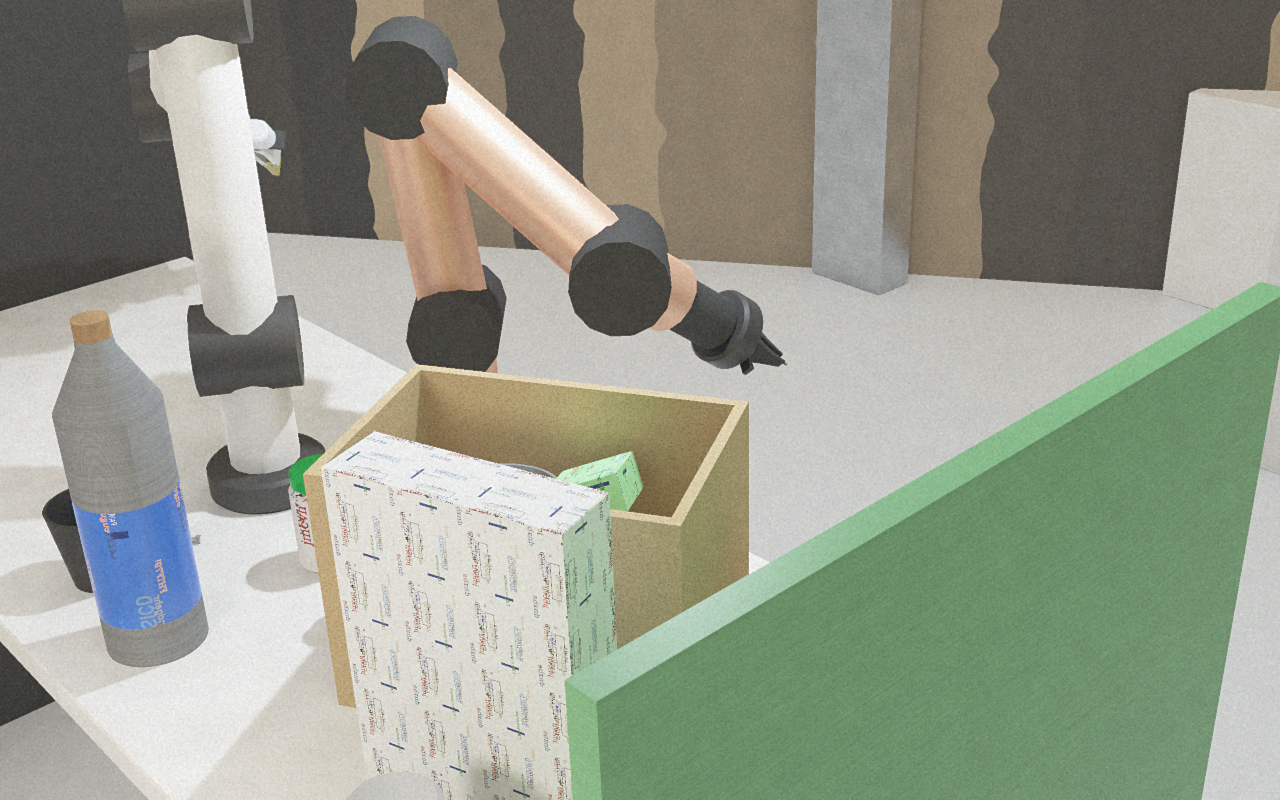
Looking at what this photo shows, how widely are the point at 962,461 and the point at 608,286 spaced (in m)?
0.653

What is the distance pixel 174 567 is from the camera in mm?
1277

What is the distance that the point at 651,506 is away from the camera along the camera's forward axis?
1294mm

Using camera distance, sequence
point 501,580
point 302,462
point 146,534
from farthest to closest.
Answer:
point 302,462 → point 146,534 → point 501,580

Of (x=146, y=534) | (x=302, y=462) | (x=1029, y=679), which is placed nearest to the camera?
(x=1029, y=679)

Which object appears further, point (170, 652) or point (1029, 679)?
point (170, 652)

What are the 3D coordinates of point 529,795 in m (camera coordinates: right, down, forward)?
(-0.075, 0.270, 1.025)

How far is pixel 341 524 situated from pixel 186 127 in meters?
0.528

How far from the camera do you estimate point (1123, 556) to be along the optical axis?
90.6 cm

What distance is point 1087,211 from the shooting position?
349.3cm

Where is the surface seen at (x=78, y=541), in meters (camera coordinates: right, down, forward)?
(-0.512, 0.129, 1.368)

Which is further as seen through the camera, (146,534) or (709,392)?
(709,392)

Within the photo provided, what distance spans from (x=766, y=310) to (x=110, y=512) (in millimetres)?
2407

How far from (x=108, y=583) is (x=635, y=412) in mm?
466

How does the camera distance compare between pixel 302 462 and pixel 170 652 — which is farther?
pixel 302 462

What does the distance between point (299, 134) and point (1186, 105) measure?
218.7cm

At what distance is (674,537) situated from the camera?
106.6cm

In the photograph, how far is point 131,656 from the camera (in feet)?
4.251

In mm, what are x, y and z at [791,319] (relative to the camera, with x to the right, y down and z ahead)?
(348, -185, 3453)

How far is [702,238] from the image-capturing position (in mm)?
3770

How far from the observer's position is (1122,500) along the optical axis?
0.880 meters

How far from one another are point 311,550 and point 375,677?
372mm

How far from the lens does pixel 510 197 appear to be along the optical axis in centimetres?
140.3
